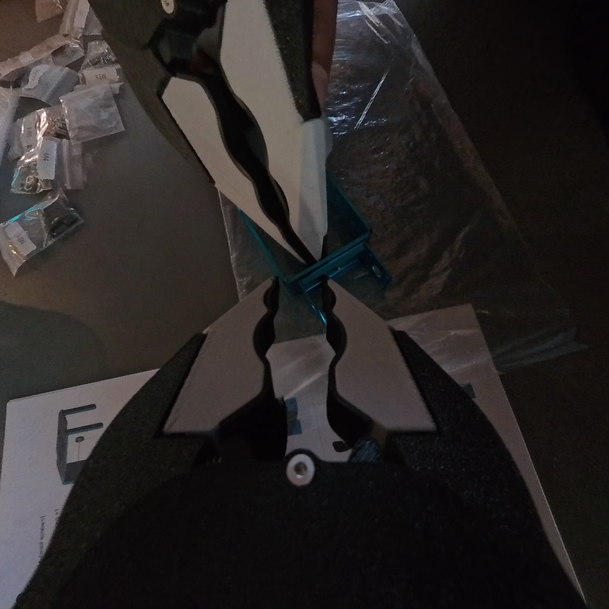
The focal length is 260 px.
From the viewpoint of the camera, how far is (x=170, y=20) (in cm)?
9.5

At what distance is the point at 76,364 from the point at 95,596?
0.168 m

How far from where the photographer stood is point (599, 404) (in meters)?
0.130

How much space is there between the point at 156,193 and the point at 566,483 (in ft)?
0.971

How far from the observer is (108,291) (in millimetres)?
172

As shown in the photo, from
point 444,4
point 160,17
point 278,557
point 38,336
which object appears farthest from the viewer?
point 444,4

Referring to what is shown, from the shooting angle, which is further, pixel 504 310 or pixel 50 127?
pixel 50 127

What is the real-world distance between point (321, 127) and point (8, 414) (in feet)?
0.788

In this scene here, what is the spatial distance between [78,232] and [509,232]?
291mm

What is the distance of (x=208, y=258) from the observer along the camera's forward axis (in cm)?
17.1

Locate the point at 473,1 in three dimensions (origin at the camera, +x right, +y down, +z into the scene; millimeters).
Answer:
(135, -243, 204)

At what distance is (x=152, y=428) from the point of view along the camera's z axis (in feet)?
0.205

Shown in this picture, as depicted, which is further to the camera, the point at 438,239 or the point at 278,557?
the point at 438,239

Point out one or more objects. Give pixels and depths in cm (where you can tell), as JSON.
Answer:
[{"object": "white printed instruction sheet", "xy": [32, 435], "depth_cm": 15.2}, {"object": "crinkled clear plastic bag", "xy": [428, 171]}]

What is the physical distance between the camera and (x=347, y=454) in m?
0.135

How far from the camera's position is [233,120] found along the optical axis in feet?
0.381

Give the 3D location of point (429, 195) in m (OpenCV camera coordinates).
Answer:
(0.082, -0.071, 0.168)

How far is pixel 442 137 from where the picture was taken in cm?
17.7
